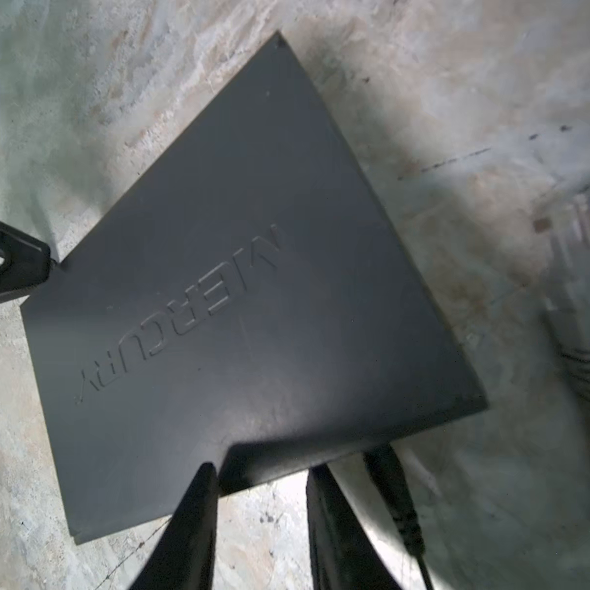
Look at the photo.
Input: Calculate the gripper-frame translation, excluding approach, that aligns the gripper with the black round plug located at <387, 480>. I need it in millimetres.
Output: You'd go 38 mm to the right and 2 mm down.
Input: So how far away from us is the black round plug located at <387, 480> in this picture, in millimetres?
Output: 96 mm or so.
